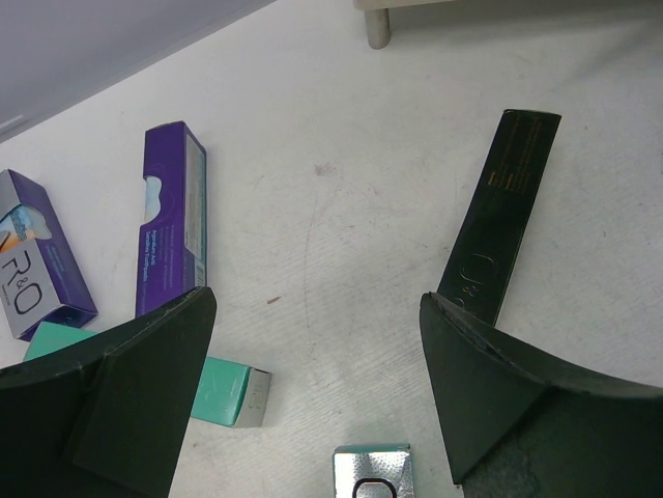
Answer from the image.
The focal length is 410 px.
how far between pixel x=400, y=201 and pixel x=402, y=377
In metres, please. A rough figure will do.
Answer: Roughly 0.15 metres.
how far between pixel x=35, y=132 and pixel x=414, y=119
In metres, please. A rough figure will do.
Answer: Roughly 0.45 metres.
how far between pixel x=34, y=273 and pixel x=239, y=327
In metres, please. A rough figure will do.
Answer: Roughly 0.19 metres.
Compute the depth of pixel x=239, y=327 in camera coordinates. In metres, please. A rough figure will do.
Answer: Estimated at 0.33 metres.
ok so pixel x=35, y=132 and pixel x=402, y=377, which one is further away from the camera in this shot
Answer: Pixel x=35, y=132 is further.
